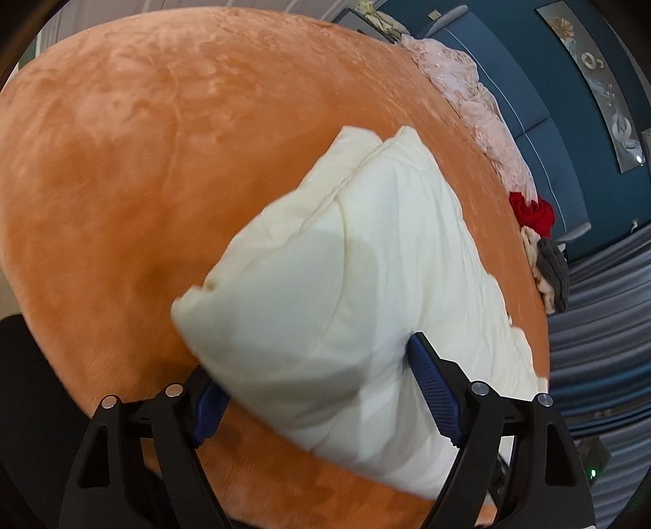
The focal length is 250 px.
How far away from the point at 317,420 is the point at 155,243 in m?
0.11

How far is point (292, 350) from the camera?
0.305 feet

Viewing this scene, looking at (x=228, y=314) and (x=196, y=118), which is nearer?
(x=228, y=314)

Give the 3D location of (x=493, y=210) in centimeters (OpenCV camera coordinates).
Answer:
(50.3, -18.8, 61.9)

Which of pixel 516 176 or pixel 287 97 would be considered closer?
pixel 287 97

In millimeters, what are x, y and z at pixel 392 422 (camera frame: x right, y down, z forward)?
(34, 78, 111)

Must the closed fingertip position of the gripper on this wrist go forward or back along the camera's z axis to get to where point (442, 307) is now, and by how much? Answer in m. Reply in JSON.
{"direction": "forward", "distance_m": 0.024}

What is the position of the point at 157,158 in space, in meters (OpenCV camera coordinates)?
(-0.096, -0.065, 0.107)

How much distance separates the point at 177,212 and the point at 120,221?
32 mm

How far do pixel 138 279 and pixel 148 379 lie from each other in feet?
0.15

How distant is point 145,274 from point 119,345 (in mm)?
35

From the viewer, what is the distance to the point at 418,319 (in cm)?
13.5

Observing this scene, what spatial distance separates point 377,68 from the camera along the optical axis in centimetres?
42.5

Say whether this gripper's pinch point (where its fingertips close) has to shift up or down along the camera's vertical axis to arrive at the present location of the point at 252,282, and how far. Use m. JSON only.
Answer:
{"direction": "up", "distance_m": 0.031}

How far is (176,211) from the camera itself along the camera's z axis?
111 mm

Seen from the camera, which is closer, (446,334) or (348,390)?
(348,390)

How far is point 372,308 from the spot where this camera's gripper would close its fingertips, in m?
0.03

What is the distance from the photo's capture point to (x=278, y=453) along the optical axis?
4.29 inches

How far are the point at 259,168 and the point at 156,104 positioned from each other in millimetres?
93

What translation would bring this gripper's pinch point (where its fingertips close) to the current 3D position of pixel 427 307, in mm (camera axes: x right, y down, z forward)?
(62, -13, 14)

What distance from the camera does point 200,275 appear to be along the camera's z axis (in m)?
0.11

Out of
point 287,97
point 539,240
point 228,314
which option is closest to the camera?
point 228,314

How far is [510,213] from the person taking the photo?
0.88 m

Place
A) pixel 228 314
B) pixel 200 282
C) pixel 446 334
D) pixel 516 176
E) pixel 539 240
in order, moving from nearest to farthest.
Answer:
1. pixel 228 314
2. pixel 200 282
3. pixel 446 334
4. pixel 539 240
5. pixel 516 176

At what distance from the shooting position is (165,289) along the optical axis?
0.325ft

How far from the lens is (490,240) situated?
48.5 centimetres
